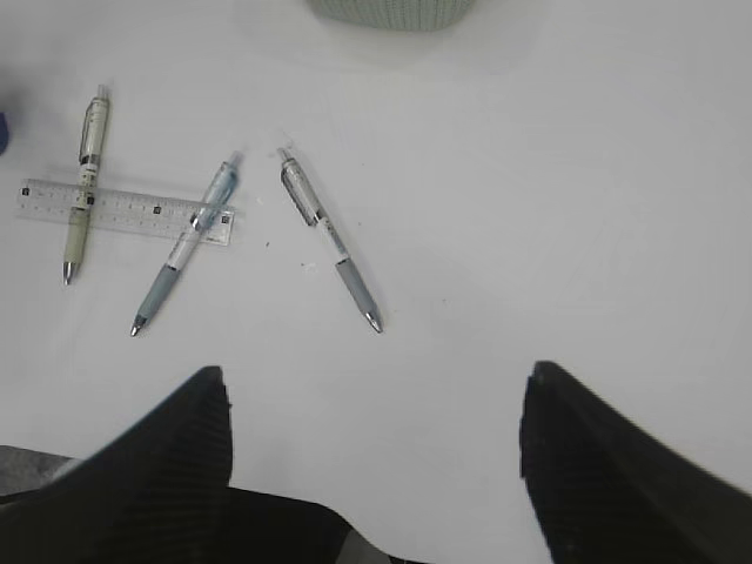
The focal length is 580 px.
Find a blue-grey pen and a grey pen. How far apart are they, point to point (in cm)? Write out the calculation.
Blue-grey pen: pixel (223, 185), depth ≈ 41.5 cm
Grey pen: pixel (296, 182), depth ≈ 40.8 cm
Difference in the image plane ≈ 5.3 cm
Depth difference = 41.5 - 40.8 = 0.7 cm
Straight-line distance = √(difference in the image plane² + depth difference²) = √(5.3² + 0.7²) = 5.3 cm
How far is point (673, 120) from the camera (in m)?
0.39
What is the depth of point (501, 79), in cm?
41.0
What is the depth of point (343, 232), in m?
0.41
